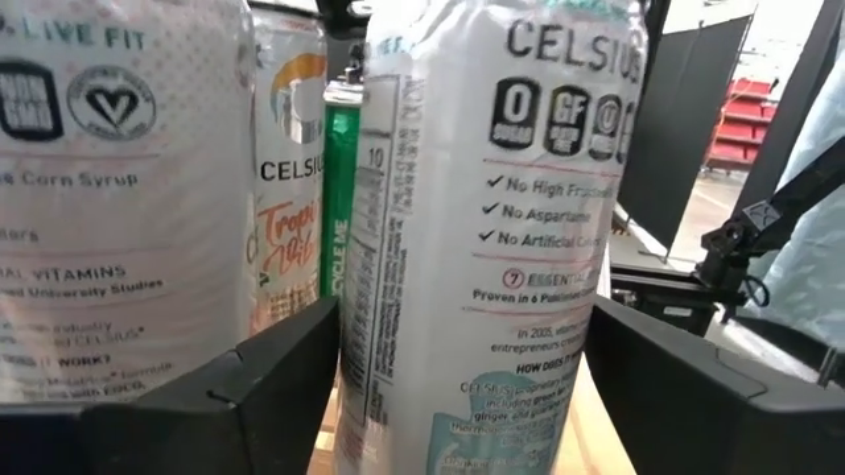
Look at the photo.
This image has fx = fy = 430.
Input: L/R offset to the green can located at x=345, y=93 from the tips?
Output: left 2.0 in
Input: L/R offset to the white can located at x=503, y=79 from the tips?
Output: right 0.1 in
Input: Checking: how far is the white can located at x=503, y=79 from my camera right now?
Output: 2.6 in
Input: if the hand moves 3 in straight ahead, does it still fall short of the green can located at x=345, y=93
Output: yes
